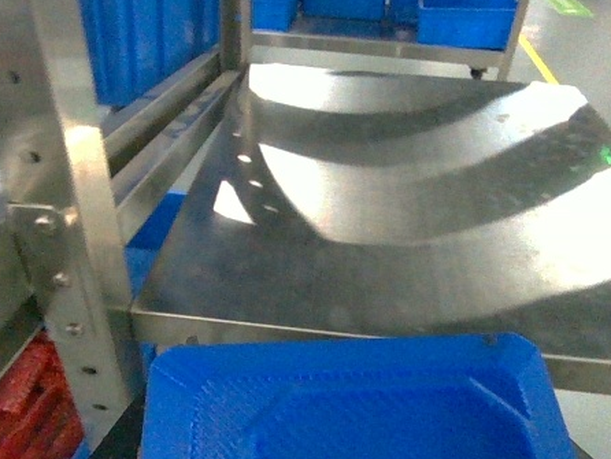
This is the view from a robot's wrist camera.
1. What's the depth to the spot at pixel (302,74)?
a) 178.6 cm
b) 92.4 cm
b
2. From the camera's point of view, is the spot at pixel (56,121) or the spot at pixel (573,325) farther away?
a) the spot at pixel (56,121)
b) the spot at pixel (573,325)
b
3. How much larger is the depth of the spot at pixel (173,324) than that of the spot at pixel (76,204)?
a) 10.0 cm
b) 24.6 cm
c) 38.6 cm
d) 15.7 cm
a
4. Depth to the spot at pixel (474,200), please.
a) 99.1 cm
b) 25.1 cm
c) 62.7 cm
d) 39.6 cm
c
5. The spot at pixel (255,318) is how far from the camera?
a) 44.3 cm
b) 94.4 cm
a
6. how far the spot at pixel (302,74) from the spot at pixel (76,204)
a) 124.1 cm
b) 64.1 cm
b
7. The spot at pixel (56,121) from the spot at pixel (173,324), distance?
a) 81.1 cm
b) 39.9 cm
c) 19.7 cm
c
